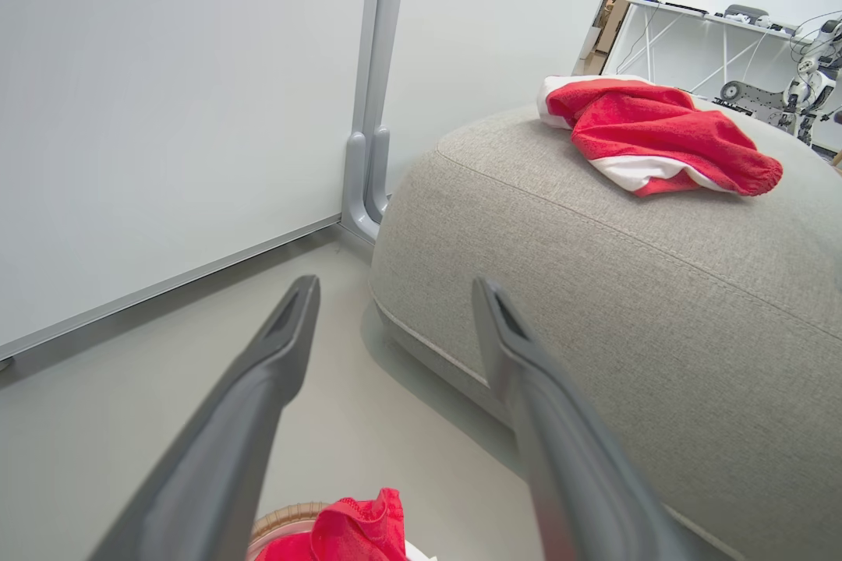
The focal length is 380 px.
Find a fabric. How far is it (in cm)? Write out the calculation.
Position in the image: (666, 146)
Edge pixels: (545, 79), (753, 195)
Apparent size = √((753 − 545)² + (195 − 79)²) = 238 px
Real size ≈ 22.2 cm
Distance = focal length × real size / apparent size = 380 × 22.2 / 238 = 35.4 cm
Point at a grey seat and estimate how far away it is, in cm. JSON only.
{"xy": [698, 294], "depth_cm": 29.2}
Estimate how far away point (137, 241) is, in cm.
46.9
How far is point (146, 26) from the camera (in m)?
0.365
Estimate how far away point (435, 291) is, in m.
0.428
